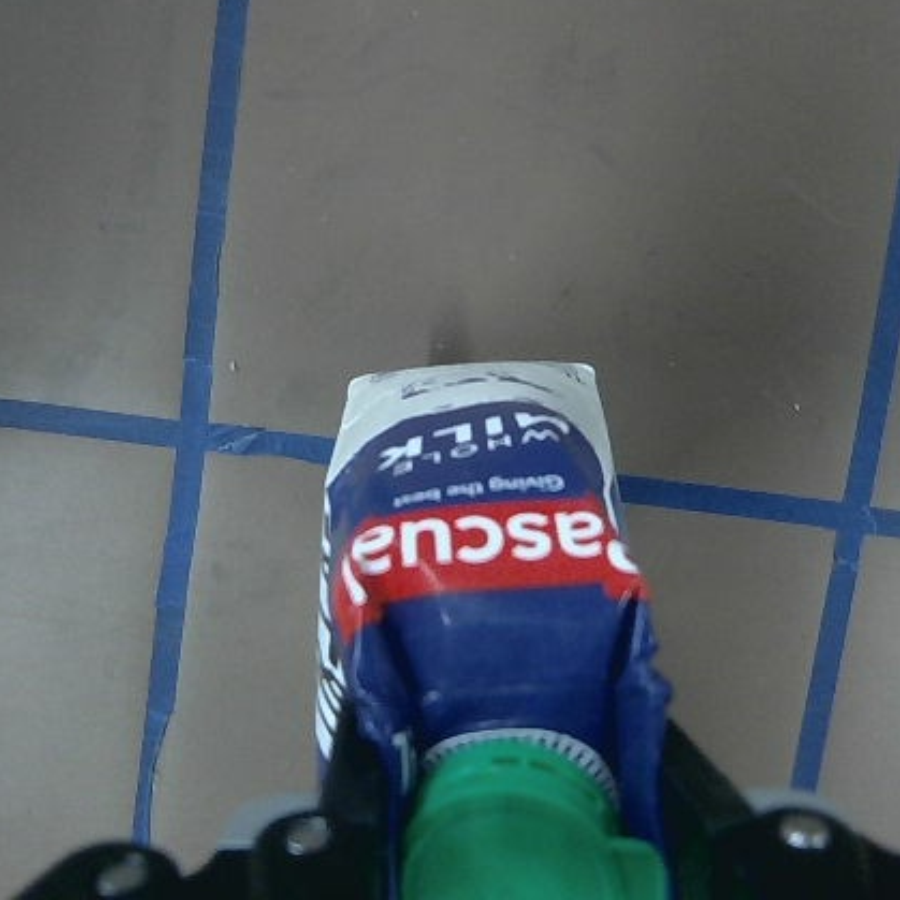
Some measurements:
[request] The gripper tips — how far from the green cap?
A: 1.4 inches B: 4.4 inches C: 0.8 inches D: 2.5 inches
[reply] A
